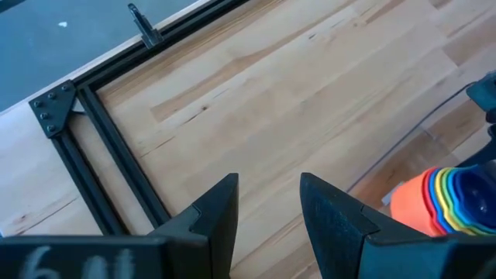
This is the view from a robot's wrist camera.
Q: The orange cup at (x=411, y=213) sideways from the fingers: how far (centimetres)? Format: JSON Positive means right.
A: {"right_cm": 16.8}
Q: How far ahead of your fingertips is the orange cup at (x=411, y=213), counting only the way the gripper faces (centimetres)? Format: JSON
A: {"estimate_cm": 13.5}
